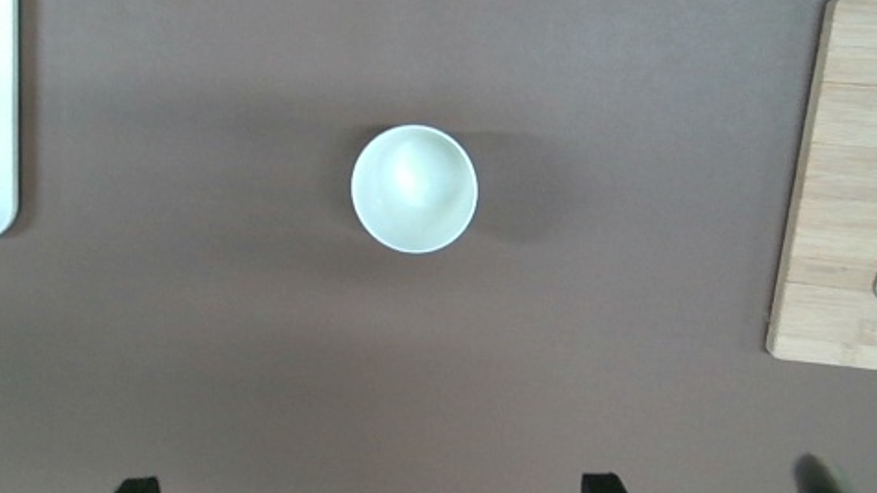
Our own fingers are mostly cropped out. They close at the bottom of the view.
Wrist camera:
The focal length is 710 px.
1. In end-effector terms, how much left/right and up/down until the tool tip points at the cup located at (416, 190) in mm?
13 millimeters right, then 45 millimeters up
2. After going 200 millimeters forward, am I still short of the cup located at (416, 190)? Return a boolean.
true
